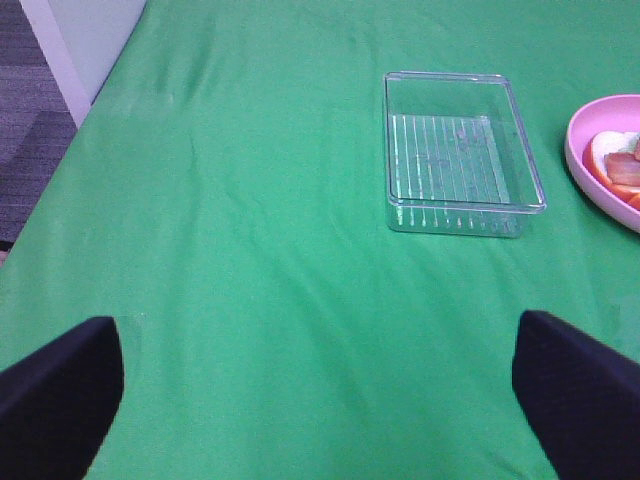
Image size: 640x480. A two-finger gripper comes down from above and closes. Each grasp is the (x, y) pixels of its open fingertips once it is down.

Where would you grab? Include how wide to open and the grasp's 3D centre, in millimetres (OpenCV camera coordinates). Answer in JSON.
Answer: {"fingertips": [[480, 132], [521, 105]], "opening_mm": 71, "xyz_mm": [198, -107, 536]}

